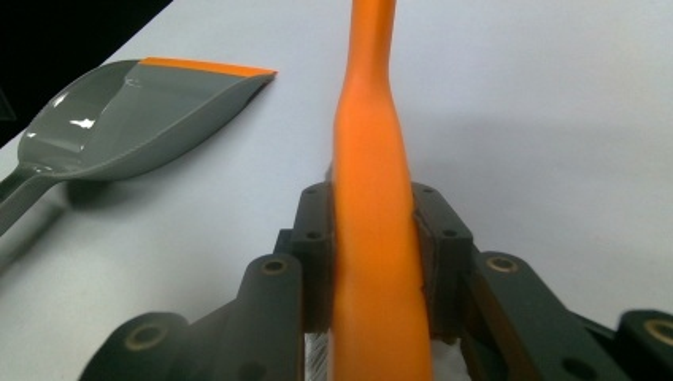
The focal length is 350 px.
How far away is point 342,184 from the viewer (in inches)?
3.57

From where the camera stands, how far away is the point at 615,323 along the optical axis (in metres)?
0.112

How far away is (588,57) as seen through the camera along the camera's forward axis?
7.00 inches

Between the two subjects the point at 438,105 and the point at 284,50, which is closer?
the point at 438,105

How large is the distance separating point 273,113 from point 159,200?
0.305 feet

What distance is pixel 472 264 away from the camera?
0.071 meters

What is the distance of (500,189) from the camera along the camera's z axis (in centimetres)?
15.1

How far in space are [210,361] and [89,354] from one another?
161mm

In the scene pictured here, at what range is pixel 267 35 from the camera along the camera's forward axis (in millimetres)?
302

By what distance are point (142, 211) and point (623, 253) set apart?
246mm

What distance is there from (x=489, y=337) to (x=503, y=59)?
0.595ft

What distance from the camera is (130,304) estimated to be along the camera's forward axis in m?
0.178

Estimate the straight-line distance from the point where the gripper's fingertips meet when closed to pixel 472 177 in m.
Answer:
0.072

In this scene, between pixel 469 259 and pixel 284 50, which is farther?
pixel 284 50

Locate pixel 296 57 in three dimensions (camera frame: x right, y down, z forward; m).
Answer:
(-0.031, -0.102, 0.266)

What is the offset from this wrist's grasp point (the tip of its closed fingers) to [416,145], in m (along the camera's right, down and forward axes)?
(0.033, -0.030, 0.067)

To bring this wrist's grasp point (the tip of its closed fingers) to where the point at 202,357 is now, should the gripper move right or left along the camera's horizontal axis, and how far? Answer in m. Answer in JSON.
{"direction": "left", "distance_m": 0.031}

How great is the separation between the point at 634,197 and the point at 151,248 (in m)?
0.232

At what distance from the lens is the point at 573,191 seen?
0.140 m

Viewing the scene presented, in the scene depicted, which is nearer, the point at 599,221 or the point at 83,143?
the point at 599,221

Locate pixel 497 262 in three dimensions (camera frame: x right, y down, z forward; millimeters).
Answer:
(33, 15, 70)

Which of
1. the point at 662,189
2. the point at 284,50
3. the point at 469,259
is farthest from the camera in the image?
the point at 284,50

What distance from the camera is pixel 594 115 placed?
158mm

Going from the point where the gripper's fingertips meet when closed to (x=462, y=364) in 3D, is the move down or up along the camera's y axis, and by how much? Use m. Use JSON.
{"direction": "down", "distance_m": 0.043}

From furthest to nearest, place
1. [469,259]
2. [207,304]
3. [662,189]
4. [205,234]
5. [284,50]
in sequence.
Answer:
[284,50] → [205,234] → [207,304] → [662,189] → [469,259]

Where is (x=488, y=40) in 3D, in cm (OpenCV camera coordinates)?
(9.3, -9.1, 20.9)

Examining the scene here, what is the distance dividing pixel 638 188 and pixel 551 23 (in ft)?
0.388
